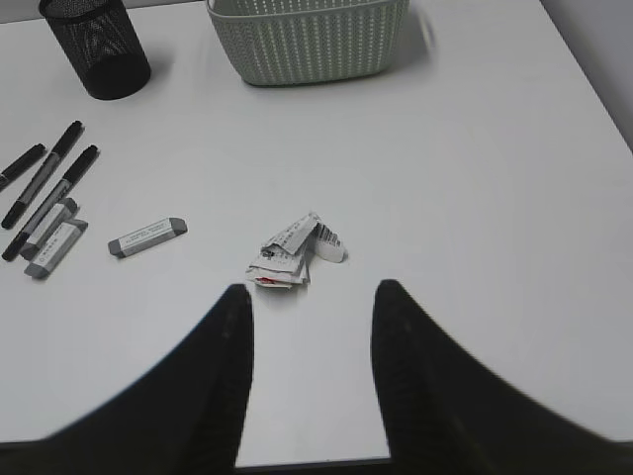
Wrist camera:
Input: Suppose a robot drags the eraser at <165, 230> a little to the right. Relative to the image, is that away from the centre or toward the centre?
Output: Toward the centre
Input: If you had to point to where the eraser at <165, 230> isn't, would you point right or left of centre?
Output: Right
